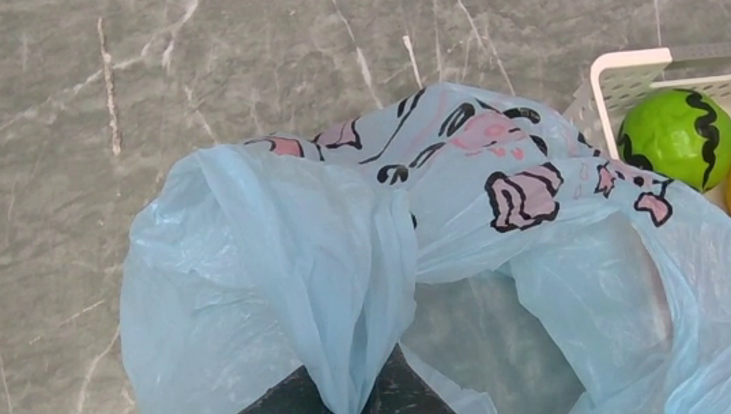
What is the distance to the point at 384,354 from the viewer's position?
0.109m

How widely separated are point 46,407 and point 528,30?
0.448 m

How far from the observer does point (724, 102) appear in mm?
475

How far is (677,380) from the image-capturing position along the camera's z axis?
25.6 cm

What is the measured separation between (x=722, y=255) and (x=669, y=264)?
28 millimetres

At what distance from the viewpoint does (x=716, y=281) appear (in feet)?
0.920

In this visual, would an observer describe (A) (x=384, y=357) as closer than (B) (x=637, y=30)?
Yes

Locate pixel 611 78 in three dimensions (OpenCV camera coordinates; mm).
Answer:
(170, -88, 404)

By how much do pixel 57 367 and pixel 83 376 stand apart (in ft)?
0.056

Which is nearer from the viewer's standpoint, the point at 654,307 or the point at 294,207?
the point at 294,207

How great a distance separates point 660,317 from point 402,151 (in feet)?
0.489

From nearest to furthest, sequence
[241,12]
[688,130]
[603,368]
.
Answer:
1. [603,368]
2. [688,130]
3. [241,12]

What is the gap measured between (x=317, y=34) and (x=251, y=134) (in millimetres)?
96

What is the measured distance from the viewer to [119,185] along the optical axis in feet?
1.348

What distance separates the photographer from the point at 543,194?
23.7 centimetres

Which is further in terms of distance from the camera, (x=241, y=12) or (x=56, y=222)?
(x=241, y=12)

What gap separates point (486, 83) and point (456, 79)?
0.025m

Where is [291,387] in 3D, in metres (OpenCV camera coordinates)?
(-0.012, 0.029, 0.094)

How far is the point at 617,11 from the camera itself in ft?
1.666

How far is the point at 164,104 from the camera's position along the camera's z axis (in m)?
0.431

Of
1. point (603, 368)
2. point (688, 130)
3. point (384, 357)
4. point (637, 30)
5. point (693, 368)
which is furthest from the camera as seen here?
point (637, 30)

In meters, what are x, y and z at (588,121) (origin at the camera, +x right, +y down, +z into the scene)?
(0.152, -0.057, 0.397)

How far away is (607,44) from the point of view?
1.632 ft
